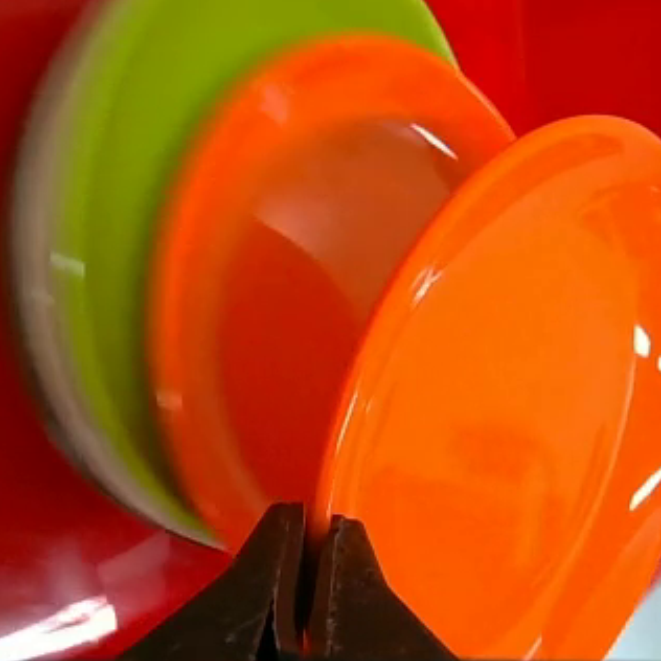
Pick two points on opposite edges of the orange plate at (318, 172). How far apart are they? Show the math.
True size ≈ 11.2 cm
Opposite edges: (173, 464), (409, 44)
Size in the image = √((409 − 173)² + (464 − 44)²) = 482 px
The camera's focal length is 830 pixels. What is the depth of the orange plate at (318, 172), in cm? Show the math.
Depth = focal length × true size / size in the image = 830 × 11.2 / 482 = 19.3 cm
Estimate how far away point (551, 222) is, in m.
0.180
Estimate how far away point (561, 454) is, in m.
0.215
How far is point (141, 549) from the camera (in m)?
0.238
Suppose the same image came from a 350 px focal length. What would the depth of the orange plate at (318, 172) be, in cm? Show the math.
Depth = focal length × true size / size in the image = 350 × 11.2 / 482 = 8.1 cm
